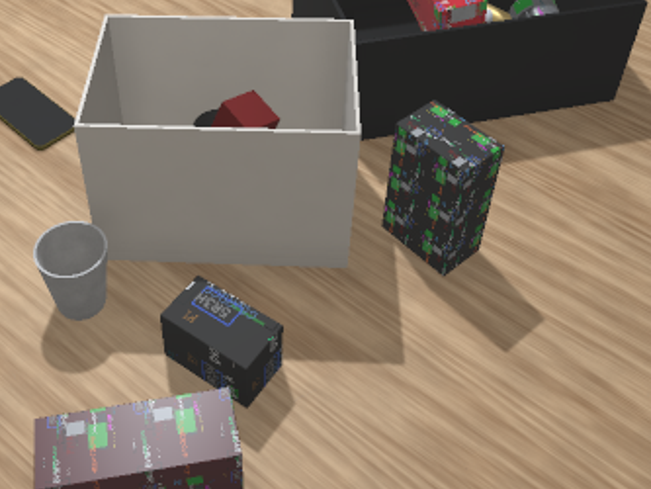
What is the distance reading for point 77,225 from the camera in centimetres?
100.5

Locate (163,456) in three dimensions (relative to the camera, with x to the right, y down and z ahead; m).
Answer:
(-0.151, 0.194, 0.857)

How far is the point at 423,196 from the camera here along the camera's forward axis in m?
1.05

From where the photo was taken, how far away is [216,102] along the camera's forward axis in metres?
1.16

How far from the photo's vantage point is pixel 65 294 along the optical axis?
982 millimetres

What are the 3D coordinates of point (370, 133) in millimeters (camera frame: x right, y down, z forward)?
(61, -151, 1242)

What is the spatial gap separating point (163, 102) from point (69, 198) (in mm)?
174

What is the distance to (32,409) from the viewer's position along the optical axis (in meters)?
0.96

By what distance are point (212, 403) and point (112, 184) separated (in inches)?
10.57

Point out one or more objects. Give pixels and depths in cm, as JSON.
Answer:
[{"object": "box", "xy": [440, 186], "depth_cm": 101.3}, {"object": "cup", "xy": [69, 259], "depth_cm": 103.5}]

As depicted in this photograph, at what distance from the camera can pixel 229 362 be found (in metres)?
0.93

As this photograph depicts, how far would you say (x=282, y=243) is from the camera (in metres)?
1.07

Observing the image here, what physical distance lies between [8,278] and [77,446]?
11.46 inches

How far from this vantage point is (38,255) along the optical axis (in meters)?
0.98

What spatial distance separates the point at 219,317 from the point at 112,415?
14.9cm
